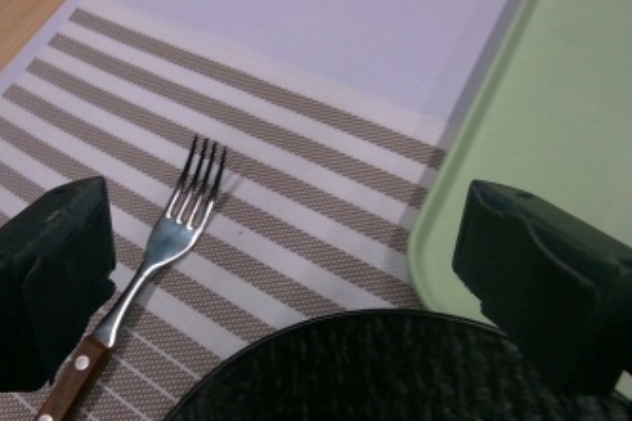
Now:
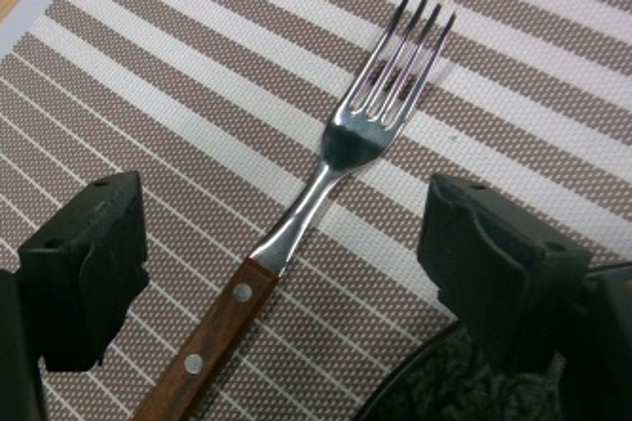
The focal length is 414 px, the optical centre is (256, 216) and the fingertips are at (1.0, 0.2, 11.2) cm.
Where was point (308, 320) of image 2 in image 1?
[136, 379]
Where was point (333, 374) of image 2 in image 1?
[153, 419]
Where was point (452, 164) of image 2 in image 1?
[239, 251]
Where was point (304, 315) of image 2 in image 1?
[134, 375]
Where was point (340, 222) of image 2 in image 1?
[161, 301]
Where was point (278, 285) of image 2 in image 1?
[114, 353]
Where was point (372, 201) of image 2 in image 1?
[183, 284]
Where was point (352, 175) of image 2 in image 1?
[170, 265]
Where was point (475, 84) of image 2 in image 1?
[256, 191]
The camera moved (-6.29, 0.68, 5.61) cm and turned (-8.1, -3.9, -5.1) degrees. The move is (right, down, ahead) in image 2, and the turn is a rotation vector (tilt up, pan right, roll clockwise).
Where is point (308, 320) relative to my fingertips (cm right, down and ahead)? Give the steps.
In image 1: (136, 379)
Lens distortion: small
With the camera's turn undone = (136, 379) rotated by (8.1, 3.9, 5.1) degrees = (160, 303)
Disparity in x = 160 - 308 = -148 px
Pixels from centre = 160 - 256 = -96 px
Depth = (focal length × move right - pixels from centre × move ahead) / disparity = (414 × (-6.29) - (-96) × 5.61) / (-148) = (-2604.06 - (-538.56)) / (-148) = -2065.5 / (-148) = 14.0 cm
Right of the camera = (x - centre x) × depth / focal length = (308 - 256) × 14.0 / 414 = 1.8 cm
Down from the camera = (y - centre y) × depth / focal length = (320 - 216) × 14.0 / 414 = 3.5 cm
Offset = (right, down, depth) - fingertips = (1.8, 3.5, 14.0) - (1.0, 0.2, 11.2) = (0.8, 3.3, 2.8) cm
Between the fingers? no
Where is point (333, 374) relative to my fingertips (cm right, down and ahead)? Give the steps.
In image 1: (153, 419)
Lens distortion: small
With the camera's turn undone = (153, 419) rotated by (8.1, 3.9, 5.1) degrees = (173, 340)
Disparity in x = 173 - 333 = -160 px
Pixels from centre = 173 - 256 = -83 px
Depth = (focal length × move right - pixels from centre × move ahead) / disparity = (414 × (-6.29) - (-83) × 5.61) / (-160) = (-2604.06 - (-465.63)) / (-160) = -2138.43 / (-160) = 13.4 cm
Right of the camera = (x - centre x) × depth / focal length = (333 - 256) × 13.4 / 414 = 2.5 cm
Down from the camera = (y - centre y) × depth / focal length = (374 - 216) × 13.4 / 414 = 5.1 cm
Offset = (right, down, depth) - fingertips = (2.5, 5.1, 13.4) - (1.0, 0.2, 11.2) = (1.5, 4.9, 2.2) cm
Between the fingers? no
